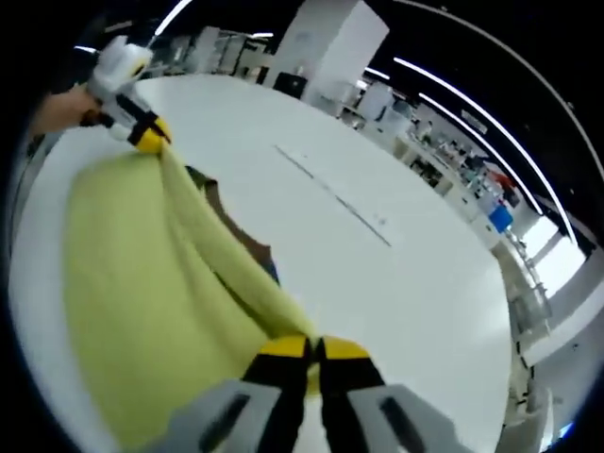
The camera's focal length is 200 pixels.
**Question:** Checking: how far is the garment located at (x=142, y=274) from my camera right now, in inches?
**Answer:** 4.1 inches.

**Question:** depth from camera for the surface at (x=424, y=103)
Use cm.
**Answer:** Somewhere near 404.7 centimeters.

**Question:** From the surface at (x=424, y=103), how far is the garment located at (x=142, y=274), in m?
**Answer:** Approximately 6.643 meters.

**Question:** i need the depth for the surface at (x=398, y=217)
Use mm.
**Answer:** The depth is 356 millimeters.

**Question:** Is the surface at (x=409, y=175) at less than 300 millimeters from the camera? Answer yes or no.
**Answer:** no

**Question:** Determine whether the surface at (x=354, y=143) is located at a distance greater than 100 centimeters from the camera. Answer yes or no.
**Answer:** no

